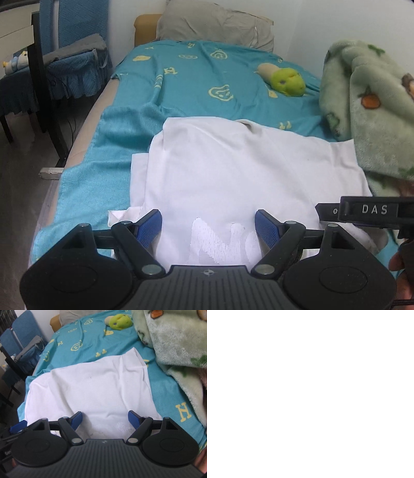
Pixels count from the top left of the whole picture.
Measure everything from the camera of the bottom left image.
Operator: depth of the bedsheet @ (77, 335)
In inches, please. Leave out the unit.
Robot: 20.1
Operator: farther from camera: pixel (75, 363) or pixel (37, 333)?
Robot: pixel (37, 333)
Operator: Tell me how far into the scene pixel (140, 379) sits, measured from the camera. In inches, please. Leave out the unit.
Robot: 6.9
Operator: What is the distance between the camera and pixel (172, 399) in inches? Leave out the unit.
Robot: 7.4
